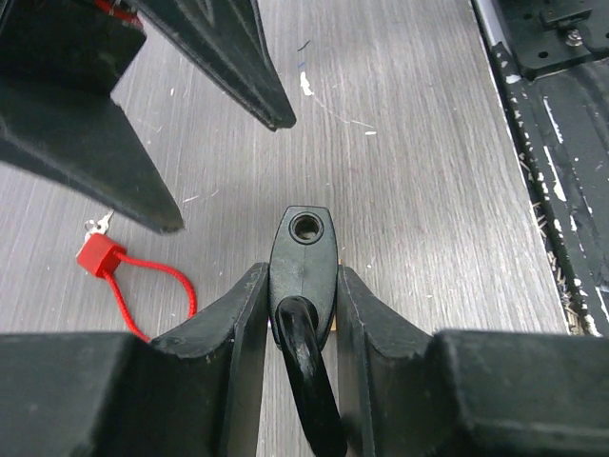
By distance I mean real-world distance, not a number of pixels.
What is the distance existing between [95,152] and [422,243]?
19.7 cm

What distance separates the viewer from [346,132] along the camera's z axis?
30.8 cm

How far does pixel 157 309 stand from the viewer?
308 mm

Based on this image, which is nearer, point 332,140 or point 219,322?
point 219,322

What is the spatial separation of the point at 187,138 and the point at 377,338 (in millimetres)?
349

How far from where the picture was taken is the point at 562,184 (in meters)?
0.23

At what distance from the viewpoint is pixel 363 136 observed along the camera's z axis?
0.30 meters

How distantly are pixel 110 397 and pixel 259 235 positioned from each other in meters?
0.27

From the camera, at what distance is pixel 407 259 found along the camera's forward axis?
250mm

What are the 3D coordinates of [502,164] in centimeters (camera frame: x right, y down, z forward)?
(13.4, -4.5, 25.1)

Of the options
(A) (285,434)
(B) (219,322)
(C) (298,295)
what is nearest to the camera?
(B) (219,322)

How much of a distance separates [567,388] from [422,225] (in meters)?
0.23

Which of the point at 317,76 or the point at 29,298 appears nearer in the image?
the point at 317,76

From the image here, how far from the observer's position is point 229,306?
0.10 m

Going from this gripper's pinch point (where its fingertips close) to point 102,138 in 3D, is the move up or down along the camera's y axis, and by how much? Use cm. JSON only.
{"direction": "up", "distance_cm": 5.6}

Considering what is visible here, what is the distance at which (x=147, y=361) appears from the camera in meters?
0.04

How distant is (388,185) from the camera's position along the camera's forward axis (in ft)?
0.91

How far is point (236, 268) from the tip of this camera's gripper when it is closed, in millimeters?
156

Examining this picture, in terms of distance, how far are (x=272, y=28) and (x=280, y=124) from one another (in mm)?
329

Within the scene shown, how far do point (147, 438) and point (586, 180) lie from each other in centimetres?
27.3

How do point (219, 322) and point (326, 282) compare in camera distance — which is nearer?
point (219, 322)

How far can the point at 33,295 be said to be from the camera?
37.1 cm

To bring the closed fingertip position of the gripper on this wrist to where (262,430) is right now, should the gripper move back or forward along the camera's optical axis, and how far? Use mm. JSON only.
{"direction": "forward", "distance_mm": 91}

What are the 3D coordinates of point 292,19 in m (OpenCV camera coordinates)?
(-0.013, -0.223, 0.392)

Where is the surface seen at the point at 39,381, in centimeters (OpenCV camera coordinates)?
(-2.3, 1.3, 3.2)

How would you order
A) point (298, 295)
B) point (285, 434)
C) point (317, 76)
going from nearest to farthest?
1. point (298, 295)
2. point (285, 434)
3. point (317, 76)

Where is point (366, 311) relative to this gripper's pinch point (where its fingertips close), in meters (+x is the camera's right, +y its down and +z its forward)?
(0.018, 0.004, -0.054)
